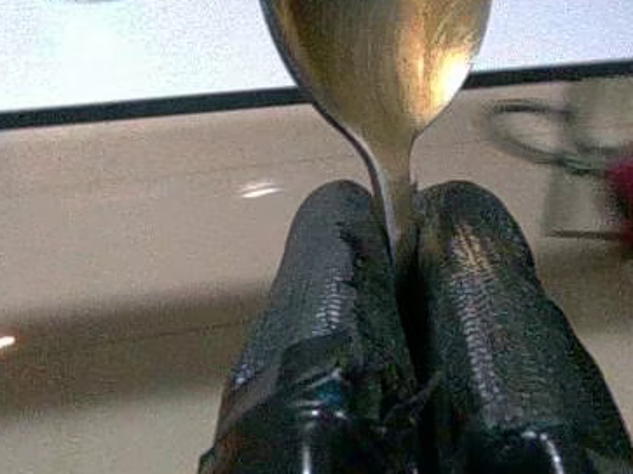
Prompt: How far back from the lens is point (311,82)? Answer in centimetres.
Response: approximately 9.8 centimetres

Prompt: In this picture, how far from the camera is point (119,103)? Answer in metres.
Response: approximately 0.462 metres

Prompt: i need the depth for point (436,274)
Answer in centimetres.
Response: approximately 7.4 centimetres

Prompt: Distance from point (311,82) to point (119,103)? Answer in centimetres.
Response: approximately 39.1 centimetres

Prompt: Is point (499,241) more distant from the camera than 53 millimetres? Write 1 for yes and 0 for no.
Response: 1

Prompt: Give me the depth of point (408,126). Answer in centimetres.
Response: approximately 10.5 centimetres

